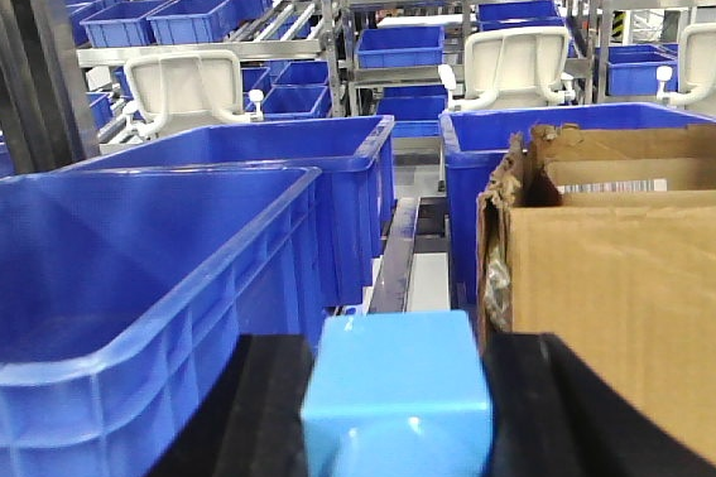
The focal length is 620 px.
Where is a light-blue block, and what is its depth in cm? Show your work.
Pixel: (398, 406)
Edge pixels: (303, 422), (491, 422)
Span in pixels = 491 - 303 = 188 px
Actual span ≈ 2.7 cm
Depth = focal length × actual span / span in pixels = 620 × 2.7 / 188 = 8.9 cm
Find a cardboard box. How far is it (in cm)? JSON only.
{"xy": [669, 288], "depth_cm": 31.5}
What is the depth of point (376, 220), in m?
0.78
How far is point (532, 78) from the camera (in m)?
2.39
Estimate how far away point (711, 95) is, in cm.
223.9
